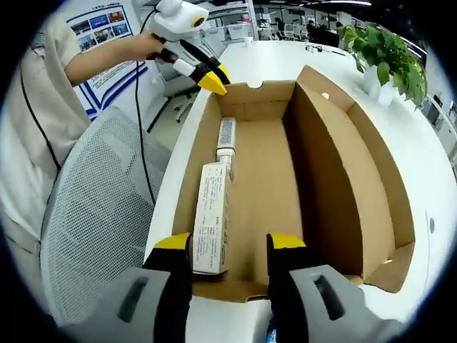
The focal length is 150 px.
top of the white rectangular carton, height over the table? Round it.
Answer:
around 6 cm
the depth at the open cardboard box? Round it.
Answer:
around 18 cm
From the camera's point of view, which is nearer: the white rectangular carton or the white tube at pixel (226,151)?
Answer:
the white rectangular carton
